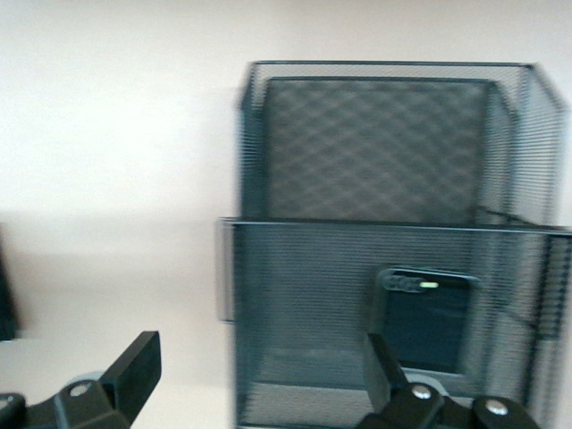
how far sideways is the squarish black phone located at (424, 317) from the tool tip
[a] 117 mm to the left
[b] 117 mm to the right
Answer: b
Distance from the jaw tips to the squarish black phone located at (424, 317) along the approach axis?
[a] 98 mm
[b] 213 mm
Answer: a
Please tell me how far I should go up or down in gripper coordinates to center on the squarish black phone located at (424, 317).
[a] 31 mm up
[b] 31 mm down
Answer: b
